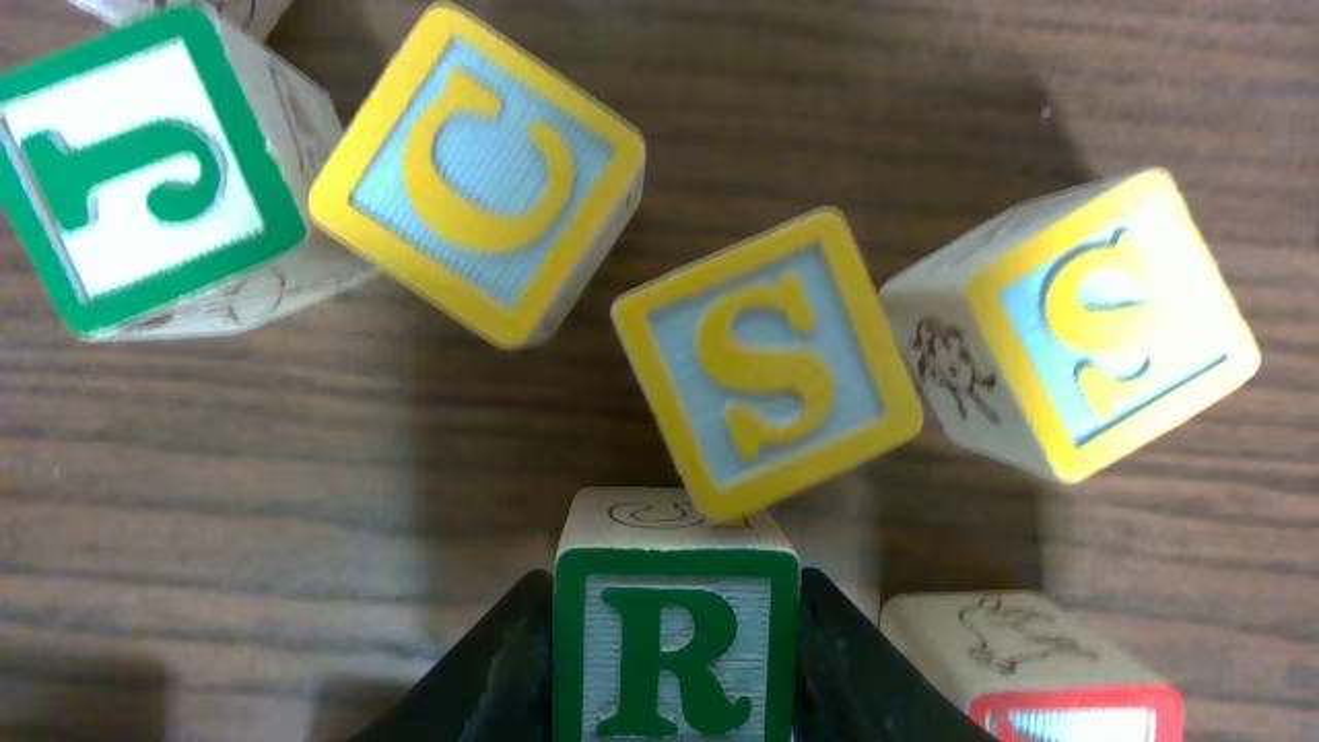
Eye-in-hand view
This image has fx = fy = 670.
[request] how wide the yellow cube at 753,330 is?
A: 7 millimetres B: 12 millimetres C: 19 millimetres D: 30 millimetres
[reply] D
[request] If I'm looking through this camera, how far away is the yellow cube at 753,330?
A: 133 millimetres B: 221 millimetres C: 370 millimetres D: 79 millimetres
[reply] D
